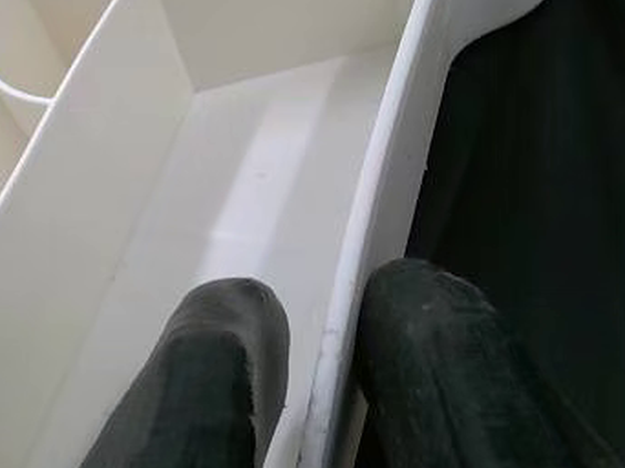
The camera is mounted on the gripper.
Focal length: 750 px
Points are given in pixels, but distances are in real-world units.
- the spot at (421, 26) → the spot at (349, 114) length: 6.1 cm
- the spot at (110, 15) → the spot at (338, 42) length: 5.8 cm
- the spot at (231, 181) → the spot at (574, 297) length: 7.8 cm
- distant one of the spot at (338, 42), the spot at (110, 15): The spot at (338, 42)
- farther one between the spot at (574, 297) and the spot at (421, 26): The spot at (574, 297)
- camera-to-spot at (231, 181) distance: 17.2 cm
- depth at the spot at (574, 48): 19.4 cm
